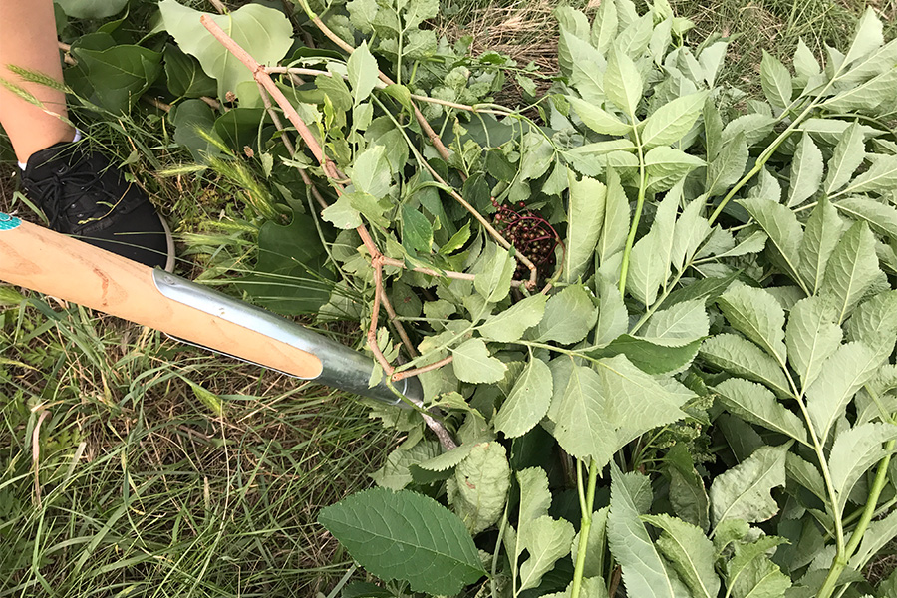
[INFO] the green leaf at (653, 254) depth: 623 millimetres
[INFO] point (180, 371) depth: 925 millimetres
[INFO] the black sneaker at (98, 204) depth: 922 millimetres
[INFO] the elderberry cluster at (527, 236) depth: 709 millimetres
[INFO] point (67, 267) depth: 609 millimetres
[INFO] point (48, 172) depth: 906 millimetres
